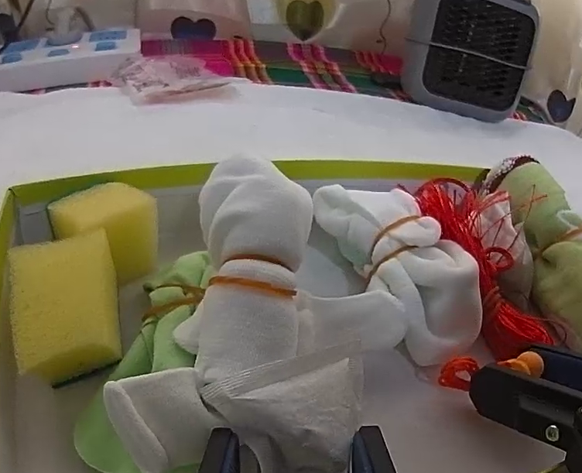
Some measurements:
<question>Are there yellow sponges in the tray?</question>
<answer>Yes, there are.</answer>
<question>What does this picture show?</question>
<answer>A gripper holds a white packet over a shallow tray of yellow sponges, white and green cloth bundles and red string, with a grey heater and a power strip behind it.</answer>
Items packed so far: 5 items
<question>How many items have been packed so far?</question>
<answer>5 items</answer>
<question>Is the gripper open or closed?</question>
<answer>The gripper's jaws are apart, with a small white packet between them.</answer>
<question>Between the point at (436, 118) and the point at (429, 175), what's closest to the camera?</question>
<answer>The point at (429, 175).</answer>
